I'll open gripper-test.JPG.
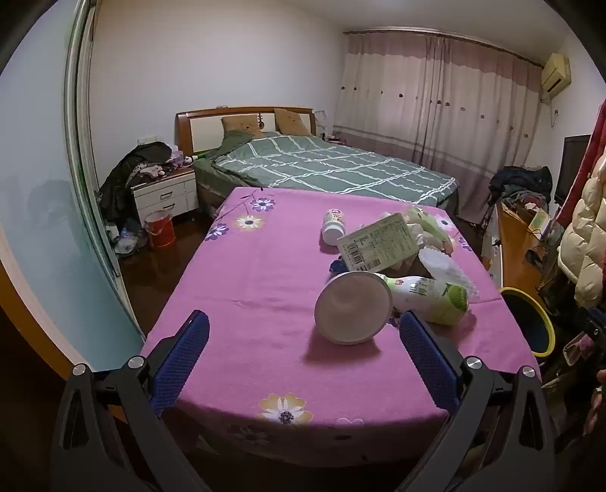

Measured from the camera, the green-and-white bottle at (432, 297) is 28 centimetres away.
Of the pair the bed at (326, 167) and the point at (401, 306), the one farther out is the bed at (326, 167).
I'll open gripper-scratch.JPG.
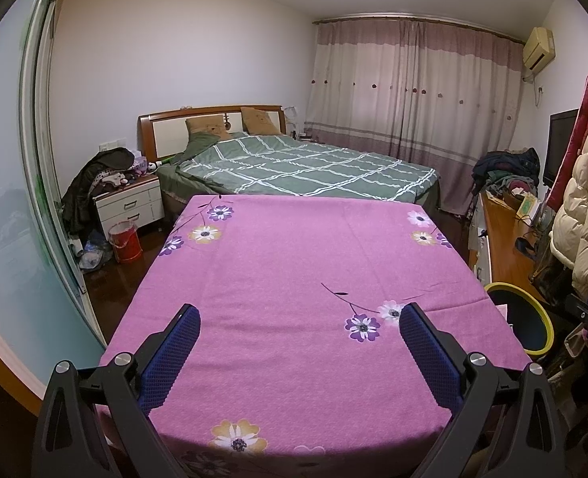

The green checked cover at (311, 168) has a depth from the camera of 174 centimetres.
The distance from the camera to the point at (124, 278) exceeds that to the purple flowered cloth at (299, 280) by 103 centimetres.
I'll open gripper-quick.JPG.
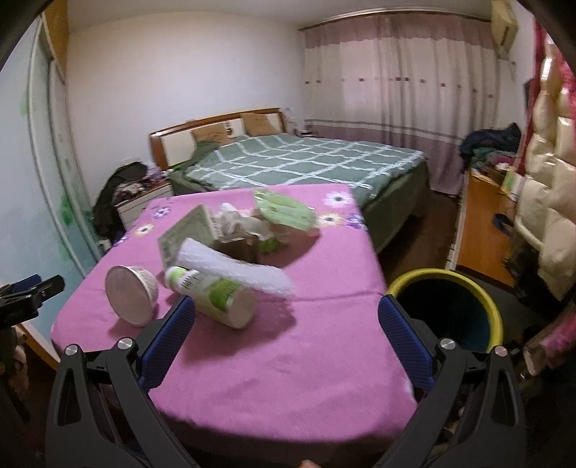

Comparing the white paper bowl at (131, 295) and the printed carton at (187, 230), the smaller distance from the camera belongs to the white paper bowl.
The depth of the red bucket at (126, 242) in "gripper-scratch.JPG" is 150 centimetres.
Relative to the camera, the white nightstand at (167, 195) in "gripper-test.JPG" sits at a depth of 170 centimetres.
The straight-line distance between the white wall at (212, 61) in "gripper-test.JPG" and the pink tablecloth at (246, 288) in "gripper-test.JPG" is 253 centimetres.
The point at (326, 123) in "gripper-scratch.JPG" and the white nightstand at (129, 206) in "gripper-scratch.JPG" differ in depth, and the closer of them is the white nightstand at (129, 206) in "gripper-scratch.JPG".
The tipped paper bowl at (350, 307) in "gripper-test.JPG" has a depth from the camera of 26 centimetres.
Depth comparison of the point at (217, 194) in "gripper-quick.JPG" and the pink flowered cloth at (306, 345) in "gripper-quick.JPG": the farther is the point at (217, 194) in "gripper-quick.JPG".
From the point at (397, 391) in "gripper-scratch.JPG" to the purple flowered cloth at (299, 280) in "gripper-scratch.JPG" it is 22 centimetres.
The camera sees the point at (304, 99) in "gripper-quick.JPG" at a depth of 319 centimetres.
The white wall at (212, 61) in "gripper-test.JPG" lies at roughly 168 centimetres from the camera.
